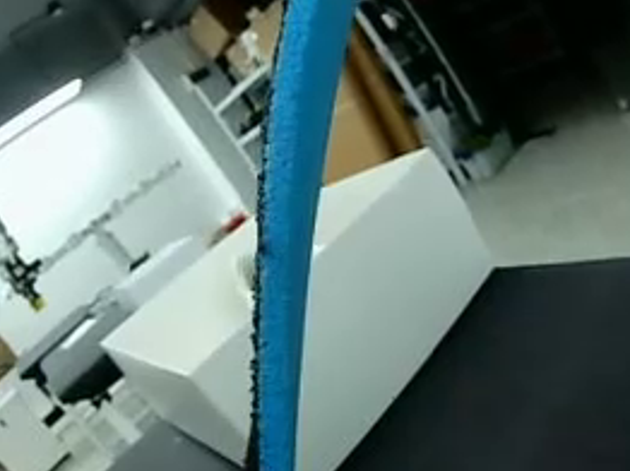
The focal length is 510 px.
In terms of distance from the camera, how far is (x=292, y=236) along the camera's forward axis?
0.071 meters

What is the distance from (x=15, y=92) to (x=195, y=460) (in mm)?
4790

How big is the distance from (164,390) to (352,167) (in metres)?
3.164

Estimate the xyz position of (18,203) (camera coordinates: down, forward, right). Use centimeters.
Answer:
(-37.4, 402.6, -263.9)

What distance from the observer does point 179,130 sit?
4.938 metres

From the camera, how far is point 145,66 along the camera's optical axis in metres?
4.808

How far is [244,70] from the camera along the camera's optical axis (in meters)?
4.665

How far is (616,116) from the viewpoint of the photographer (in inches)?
111.81

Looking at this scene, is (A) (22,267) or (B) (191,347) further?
(A) (22,267)

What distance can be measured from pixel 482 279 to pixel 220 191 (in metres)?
4.728

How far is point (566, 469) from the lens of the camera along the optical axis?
245 mm

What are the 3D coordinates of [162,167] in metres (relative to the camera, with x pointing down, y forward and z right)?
(-0.686, 4.731, -1.450)

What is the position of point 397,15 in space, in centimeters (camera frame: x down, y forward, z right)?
(-144.6, 308.4, 54.6)

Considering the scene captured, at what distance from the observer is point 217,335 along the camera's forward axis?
68.6 cm

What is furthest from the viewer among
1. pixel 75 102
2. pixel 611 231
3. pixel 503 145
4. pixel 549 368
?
pixel 75 102

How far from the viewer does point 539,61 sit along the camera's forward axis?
3693mm

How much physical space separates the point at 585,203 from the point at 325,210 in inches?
79.64

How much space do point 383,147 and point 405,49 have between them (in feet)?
2.273

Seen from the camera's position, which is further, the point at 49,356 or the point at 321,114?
the point at 49,356

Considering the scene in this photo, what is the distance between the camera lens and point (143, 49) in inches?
189.41

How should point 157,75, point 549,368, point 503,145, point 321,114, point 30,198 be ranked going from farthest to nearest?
point 157,75 > point 30,198 > point 503,145 > point 549,368 > point 321,114

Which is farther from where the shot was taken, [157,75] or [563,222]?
[157,75]

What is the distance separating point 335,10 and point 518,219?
2604mm
